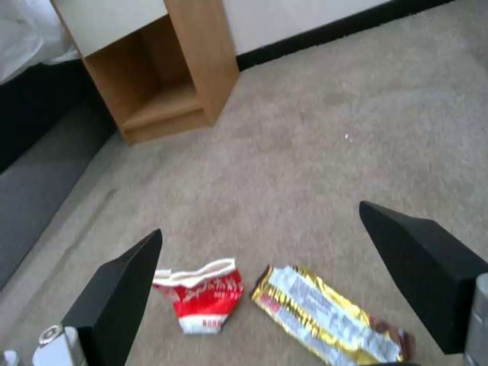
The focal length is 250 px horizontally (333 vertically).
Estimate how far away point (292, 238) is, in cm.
41.9
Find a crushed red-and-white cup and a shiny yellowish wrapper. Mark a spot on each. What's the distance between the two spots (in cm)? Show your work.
Crushed red-and-white cup: at (204, 292), depth ≈ 37.8 cm
Shiny yellowish wrapper: at (326, 315), depth ≈ 31.8 cm
Gap across the image ≈ 16.6 cm
Depth gap = 37.8 − 31.8 = 6.0 cm
Total distance = √(gap across the image² + depth gap²) = √(16.6² + 6.0²) = 17.7 cm
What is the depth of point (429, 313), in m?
0.086
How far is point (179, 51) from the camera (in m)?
1.022
